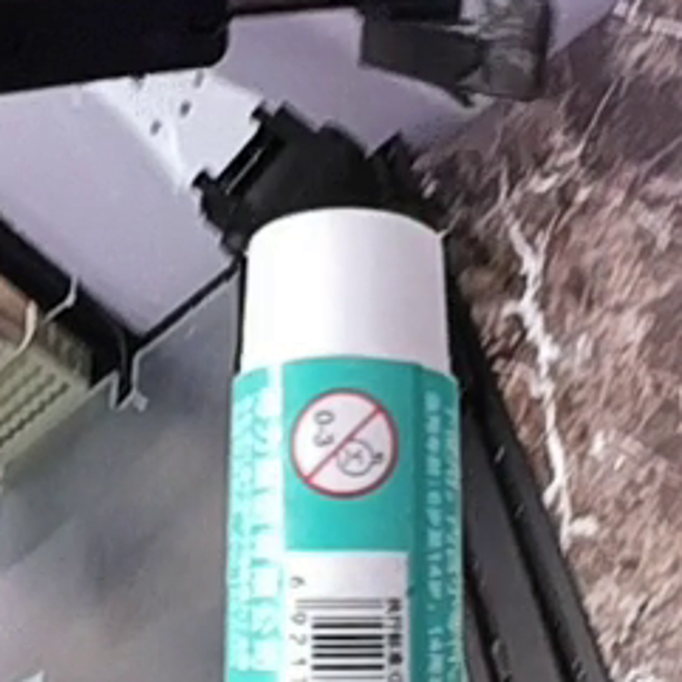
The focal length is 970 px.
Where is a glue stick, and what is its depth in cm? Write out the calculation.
Location: (343, 522)
Opposite edges: (230, 570), (459, 570)
Size in the image = 459 - 230 = 229 px
True size ~ 2.1 cm
Distance = focal length * true size / size in the image = 970 * 2.1 / 229 = 8.9 cm
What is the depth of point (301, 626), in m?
0.082
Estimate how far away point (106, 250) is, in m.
0.775
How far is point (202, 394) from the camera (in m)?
0.683
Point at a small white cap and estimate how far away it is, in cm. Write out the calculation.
Location: (343, 281)
Opposite edges: (248, 289), (446, 291)
Size in the image = sqrt((446 - 248)**2 + (291 - 289)**2) = 198 px
True size ~ 2.0 cm
Distance = focal length * true size / size in the image = 970 * 2.0 / 198 = 9.8 cm
